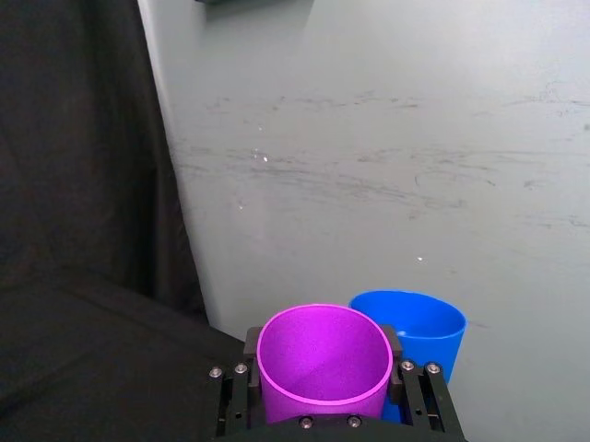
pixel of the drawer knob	No drawer knob in view
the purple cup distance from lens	170 millimetres
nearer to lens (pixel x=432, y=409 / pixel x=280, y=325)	Pixel x=432, y=409
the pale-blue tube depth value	Not in frame
